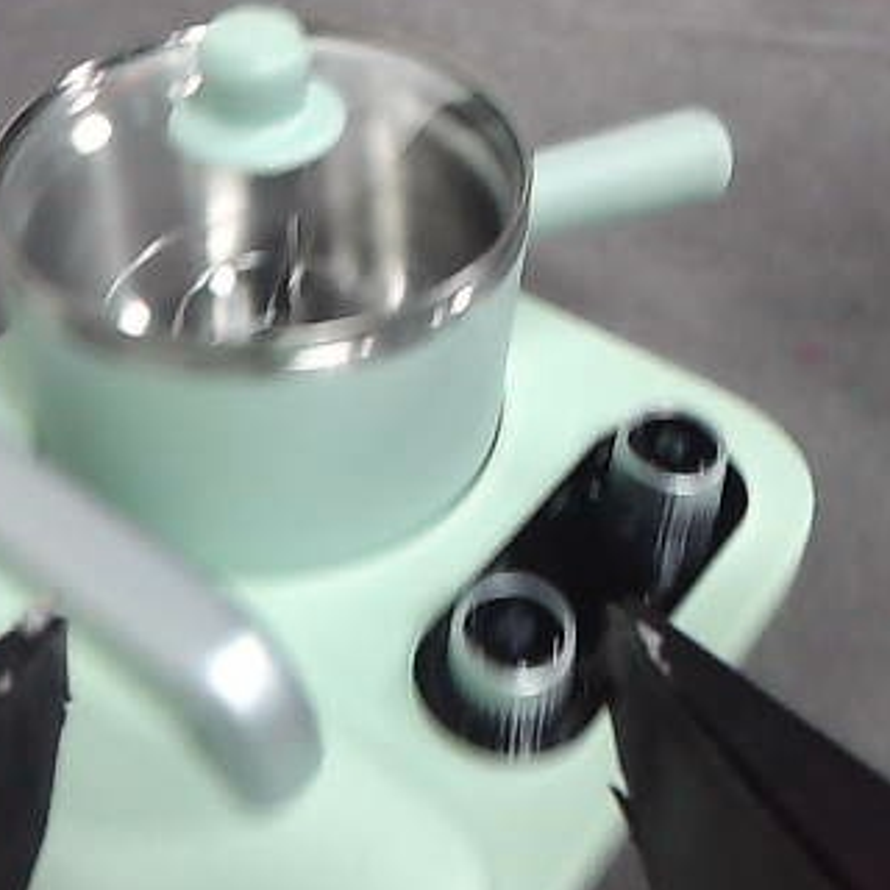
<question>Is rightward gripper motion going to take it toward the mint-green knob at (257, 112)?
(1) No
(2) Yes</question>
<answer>1</answer>
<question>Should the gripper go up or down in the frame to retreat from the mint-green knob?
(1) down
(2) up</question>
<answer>1</answer>
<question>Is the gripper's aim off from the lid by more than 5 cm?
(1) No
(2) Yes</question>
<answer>1</answer>
